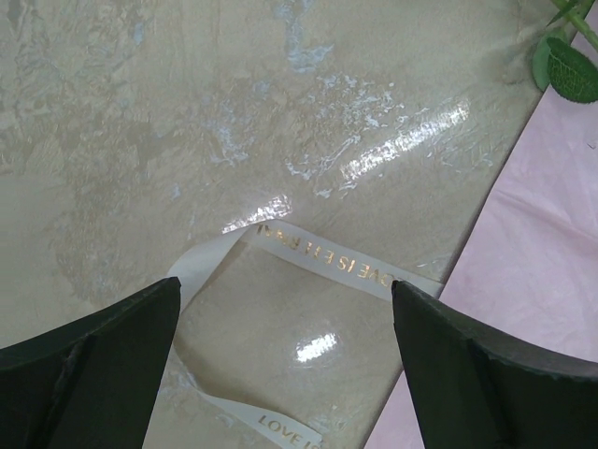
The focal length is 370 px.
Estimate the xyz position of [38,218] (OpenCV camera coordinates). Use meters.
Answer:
(-0.205, -0.007, 0.277)

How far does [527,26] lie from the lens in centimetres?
23.9

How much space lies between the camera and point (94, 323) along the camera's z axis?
0.096 metres

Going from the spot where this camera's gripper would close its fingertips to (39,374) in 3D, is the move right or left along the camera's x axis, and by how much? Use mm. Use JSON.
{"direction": "left", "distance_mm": 42}

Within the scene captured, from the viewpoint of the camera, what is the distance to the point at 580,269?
0.243 metres

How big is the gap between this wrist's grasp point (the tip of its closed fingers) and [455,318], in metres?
0.069

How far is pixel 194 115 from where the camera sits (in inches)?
10.32

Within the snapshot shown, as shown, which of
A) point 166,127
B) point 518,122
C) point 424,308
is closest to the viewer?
point 424,308

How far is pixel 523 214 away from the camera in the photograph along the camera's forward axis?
245 mm

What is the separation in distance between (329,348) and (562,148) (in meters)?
0.209

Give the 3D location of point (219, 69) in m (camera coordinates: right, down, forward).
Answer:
(-0.061, -0.113, 0.259)

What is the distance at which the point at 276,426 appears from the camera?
0.880ft

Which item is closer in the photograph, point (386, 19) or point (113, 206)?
point (386, 19)

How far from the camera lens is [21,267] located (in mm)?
281

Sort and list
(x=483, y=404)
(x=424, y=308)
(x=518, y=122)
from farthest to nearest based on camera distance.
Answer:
(x=518, y=122), (x=424, y=308), (x=483, y=404)

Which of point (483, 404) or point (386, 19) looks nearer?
point (483, 404)

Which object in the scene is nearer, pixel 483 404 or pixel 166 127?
pixel 483 404

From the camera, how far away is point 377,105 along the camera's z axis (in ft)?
0.822

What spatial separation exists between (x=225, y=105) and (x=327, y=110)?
0.239 feet

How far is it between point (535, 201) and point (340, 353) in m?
0.170

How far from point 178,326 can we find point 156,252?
58 mm

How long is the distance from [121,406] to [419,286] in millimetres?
202

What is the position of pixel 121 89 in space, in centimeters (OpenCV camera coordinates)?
(-13.5, -10.2, 26.6)

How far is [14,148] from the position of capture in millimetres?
276

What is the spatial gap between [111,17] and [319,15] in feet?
0.499

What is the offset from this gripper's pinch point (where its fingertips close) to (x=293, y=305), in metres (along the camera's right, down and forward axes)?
(0.000, 0.032, 0.115)

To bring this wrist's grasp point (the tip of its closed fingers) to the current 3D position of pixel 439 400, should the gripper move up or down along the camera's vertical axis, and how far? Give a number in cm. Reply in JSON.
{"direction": "down", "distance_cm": 2.3}
